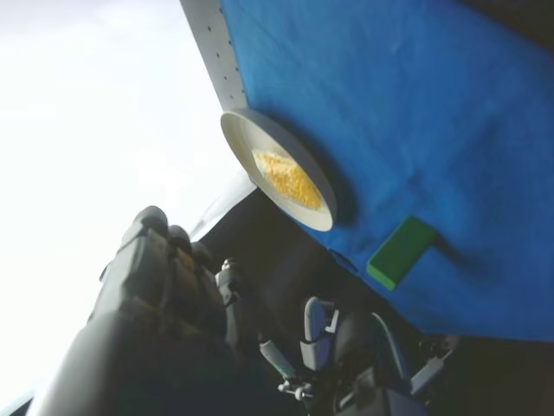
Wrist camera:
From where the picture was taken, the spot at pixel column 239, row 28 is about 19.2 centimeters away.
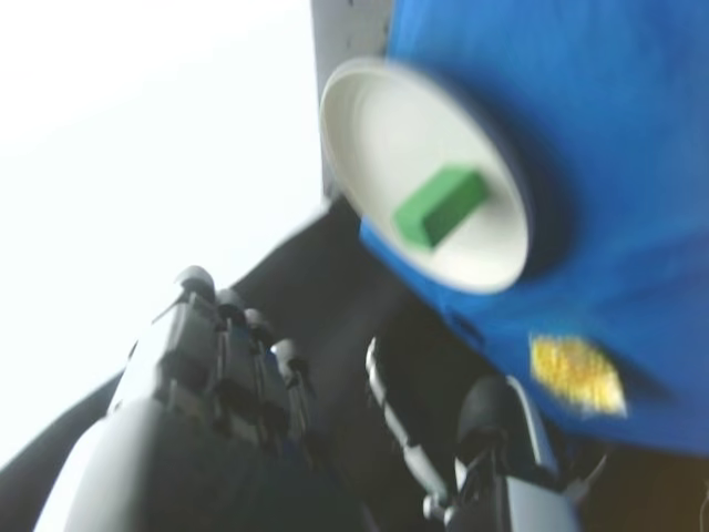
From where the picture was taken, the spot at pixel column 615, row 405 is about 27.1 centimeters away.
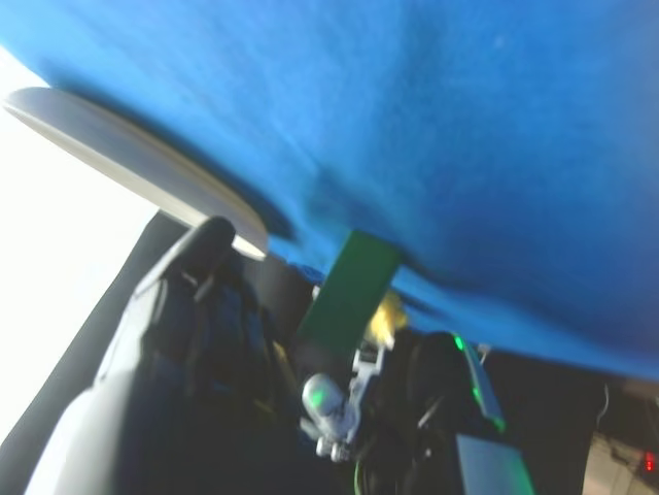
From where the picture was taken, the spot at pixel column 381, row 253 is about 14.1 centimeters away.
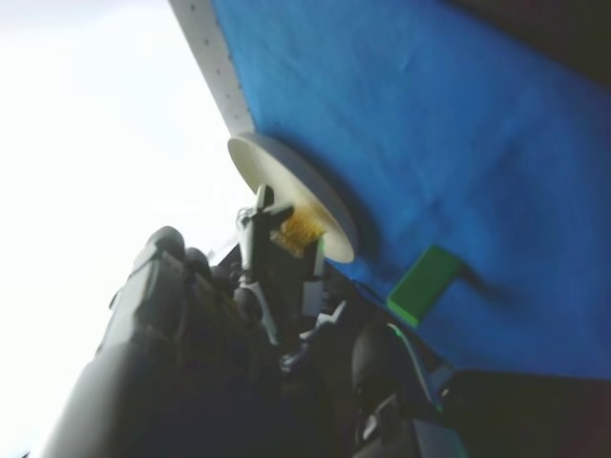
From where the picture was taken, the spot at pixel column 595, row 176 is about 10.6 centimeters away.
